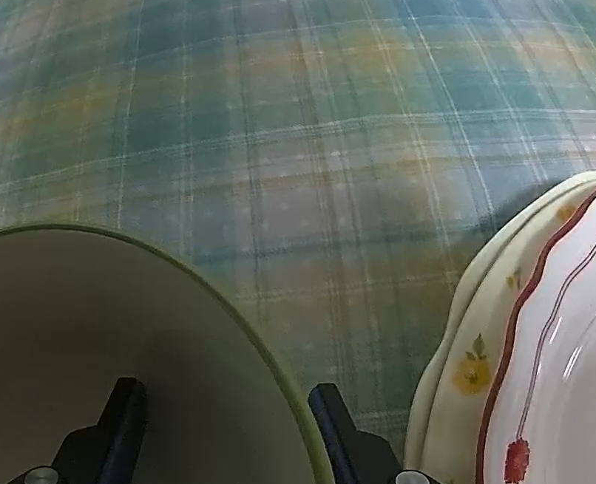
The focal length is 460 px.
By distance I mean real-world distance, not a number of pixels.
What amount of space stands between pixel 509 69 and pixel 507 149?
0.186 ft

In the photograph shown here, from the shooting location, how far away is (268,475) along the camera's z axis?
0.247 ft

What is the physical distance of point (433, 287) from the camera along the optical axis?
17.1 centimetres

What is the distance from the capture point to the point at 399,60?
0.722ft

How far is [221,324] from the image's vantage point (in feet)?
0.247

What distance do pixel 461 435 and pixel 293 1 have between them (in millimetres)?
241

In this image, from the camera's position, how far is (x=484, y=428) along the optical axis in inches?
3.98

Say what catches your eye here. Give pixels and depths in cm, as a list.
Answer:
- cream flowered plate (464,363): 11.8 cm
- table (302,67): 22.1 cm

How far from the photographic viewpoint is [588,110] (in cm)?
20.2

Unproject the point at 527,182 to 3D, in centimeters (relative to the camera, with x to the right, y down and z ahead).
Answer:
(10.5, -2.8, 18.7)

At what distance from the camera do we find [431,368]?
0.407 feet

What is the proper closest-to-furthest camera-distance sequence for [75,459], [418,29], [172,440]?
[75,459], [172,440], [418,29]

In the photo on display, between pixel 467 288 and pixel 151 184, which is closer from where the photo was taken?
pixel 467 288

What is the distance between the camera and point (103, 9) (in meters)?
0.265

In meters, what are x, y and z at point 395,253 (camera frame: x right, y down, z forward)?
(0.039, 0.004, 0.178)

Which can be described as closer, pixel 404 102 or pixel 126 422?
pixel 126 422

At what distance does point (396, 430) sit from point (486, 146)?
12.9cm

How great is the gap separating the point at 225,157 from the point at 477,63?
0.466 ft
